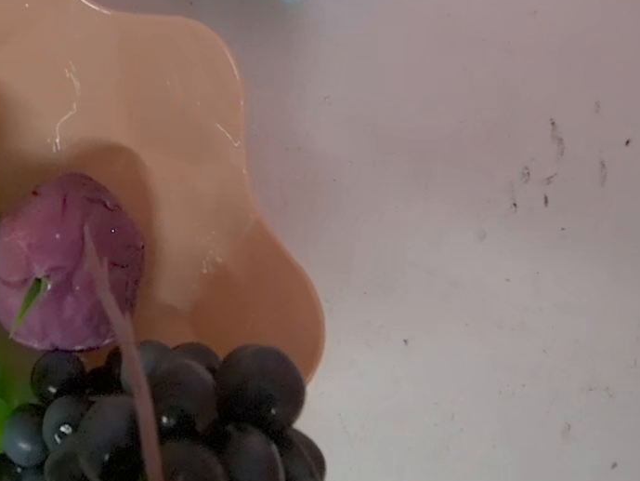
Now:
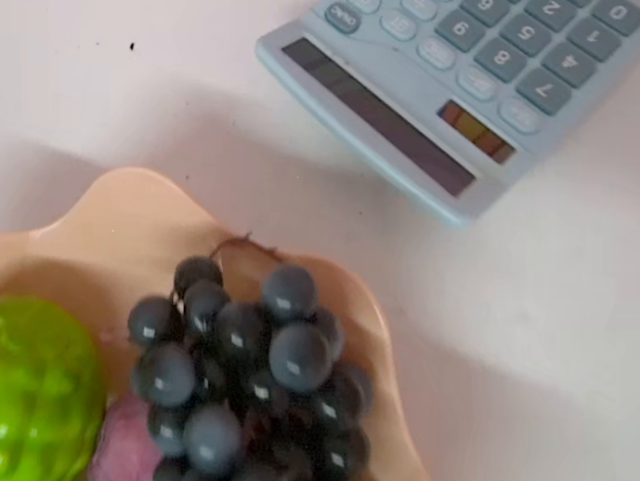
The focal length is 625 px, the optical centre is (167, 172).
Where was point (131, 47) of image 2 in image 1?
out of view
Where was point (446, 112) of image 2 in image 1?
out of view
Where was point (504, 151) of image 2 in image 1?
out of view
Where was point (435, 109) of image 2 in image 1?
out of view
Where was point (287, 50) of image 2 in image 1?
out of view
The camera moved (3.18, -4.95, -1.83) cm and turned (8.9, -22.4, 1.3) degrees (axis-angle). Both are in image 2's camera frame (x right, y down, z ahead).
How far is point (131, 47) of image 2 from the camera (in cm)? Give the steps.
Same point in image 1: out of view, so can't triangulate
Depth by eye ≈ 35.5 cm
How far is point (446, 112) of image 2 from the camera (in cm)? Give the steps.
Same point in image 1: out of view, so can't triangulate
Depth by eye ≈ 27.1 cm
